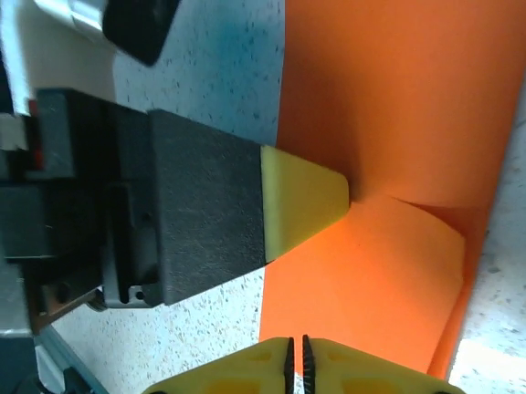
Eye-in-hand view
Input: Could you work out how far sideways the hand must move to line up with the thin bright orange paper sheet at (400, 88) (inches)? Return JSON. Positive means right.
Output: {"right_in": 1.4}
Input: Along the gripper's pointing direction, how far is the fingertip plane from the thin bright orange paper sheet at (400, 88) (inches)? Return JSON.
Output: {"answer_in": 2.5}
